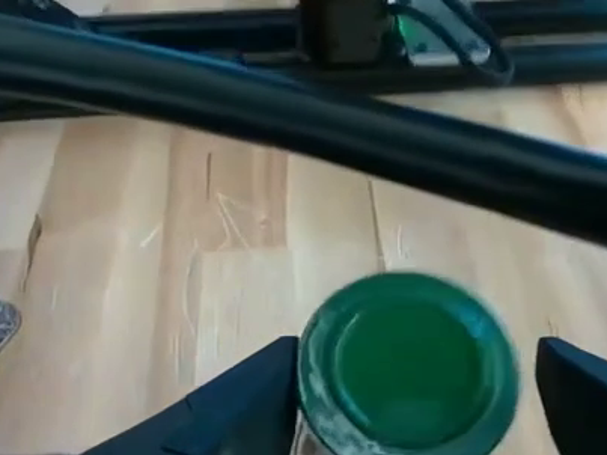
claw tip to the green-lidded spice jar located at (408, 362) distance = 1.2 centimeters.
